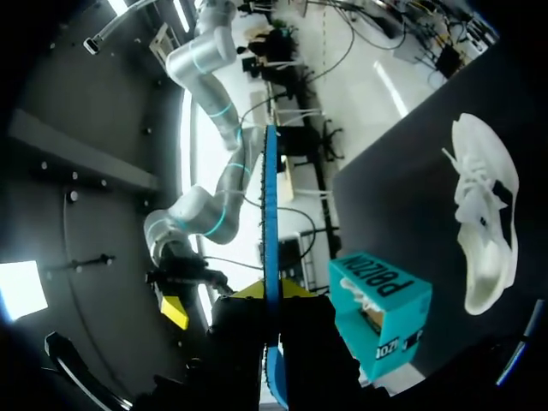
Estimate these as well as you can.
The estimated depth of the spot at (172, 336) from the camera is 2.3 metres.
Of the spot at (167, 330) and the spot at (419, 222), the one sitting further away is the spot at (167, 330).
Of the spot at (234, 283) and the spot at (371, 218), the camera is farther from the spot at (234, 283).
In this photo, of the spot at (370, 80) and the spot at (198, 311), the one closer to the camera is the spot at (370, 80).
